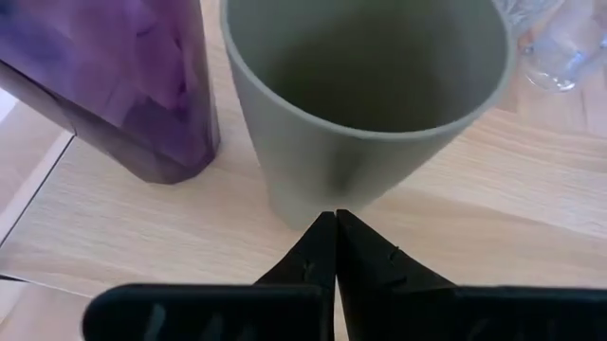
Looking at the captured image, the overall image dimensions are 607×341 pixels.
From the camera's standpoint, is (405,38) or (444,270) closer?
(405,38)

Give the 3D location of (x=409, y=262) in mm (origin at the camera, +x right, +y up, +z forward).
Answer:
(23, -20, 69)

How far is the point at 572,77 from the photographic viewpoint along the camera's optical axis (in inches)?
11.90

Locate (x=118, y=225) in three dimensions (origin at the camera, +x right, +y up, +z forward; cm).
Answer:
(-10.8, -3.0, 17.4)

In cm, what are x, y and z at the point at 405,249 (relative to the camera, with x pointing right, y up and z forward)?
(6.0, -4.6, 18.5)

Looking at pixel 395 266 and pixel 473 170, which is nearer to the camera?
pixel 395 266

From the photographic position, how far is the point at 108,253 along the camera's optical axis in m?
0.168

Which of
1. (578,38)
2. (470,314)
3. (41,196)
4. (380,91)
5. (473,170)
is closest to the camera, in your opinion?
(470,314)

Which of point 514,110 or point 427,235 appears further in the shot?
point 514,110

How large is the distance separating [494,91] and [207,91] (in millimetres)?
118

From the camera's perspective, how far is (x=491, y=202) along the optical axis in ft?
0.670

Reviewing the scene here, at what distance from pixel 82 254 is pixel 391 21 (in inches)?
7.49

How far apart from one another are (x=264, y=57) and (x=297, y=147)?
0.046 meters

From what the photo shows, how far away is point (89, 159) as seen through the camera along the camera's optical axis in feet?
0.618

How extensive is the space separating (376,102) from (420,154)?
6.5 centimetres

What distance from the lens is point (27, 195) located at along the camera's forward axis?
0.218 meters

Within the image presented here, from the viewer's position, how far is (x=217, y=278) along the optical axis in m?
0.169

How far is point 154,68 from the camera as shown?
0.101 meters

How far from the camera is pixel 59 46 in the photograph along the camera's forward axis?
0.080 metres

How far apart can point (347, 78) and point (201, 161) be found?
0.099 m

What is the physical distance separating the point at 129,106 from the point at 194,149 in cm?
5.5

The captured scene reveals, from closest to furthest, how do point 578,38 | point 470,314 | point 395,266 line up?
point 470,314
point 395,266
point 578,38

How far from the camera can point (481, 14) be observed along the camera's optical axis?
0.081m
